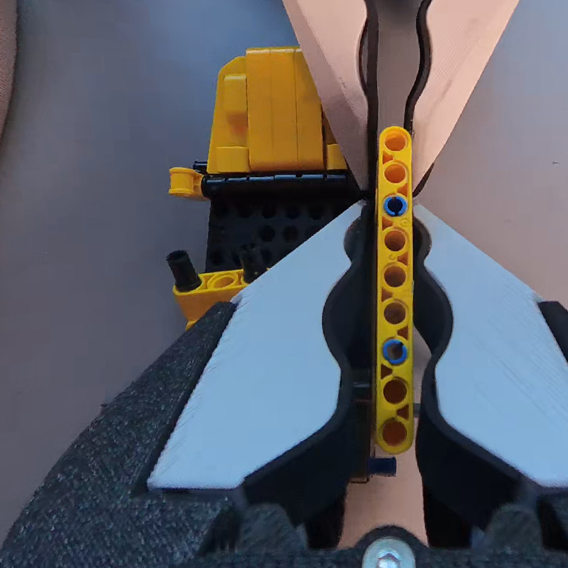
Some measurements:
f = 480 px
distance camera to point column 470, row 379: 7.4 cm.
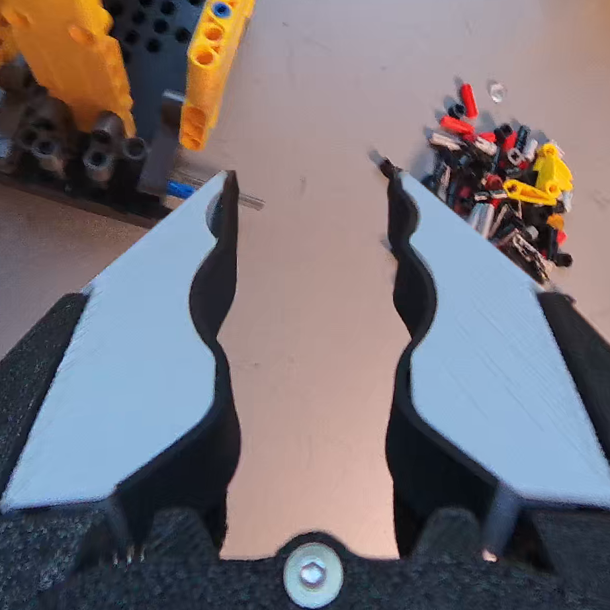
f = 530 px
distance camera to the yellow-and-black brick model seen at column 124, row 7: 17.9 cm.
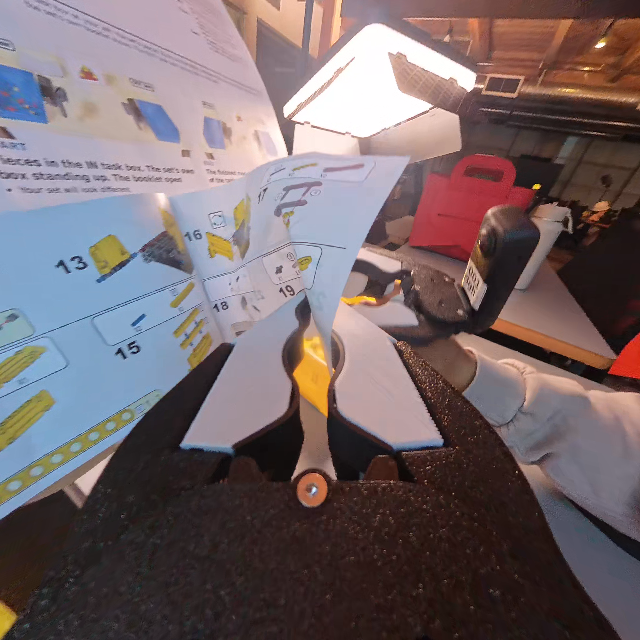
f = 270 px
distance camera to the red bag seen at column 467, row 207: 90.7 cm.
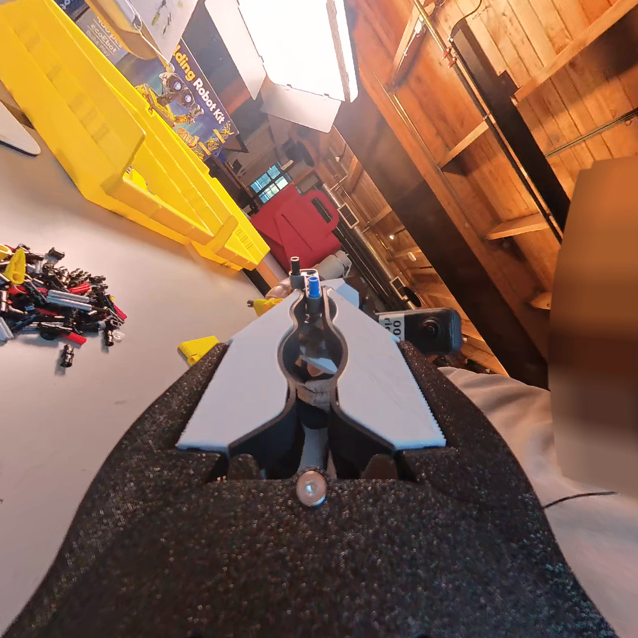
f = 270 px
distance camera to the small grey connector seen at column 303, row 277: 13.7 cm.
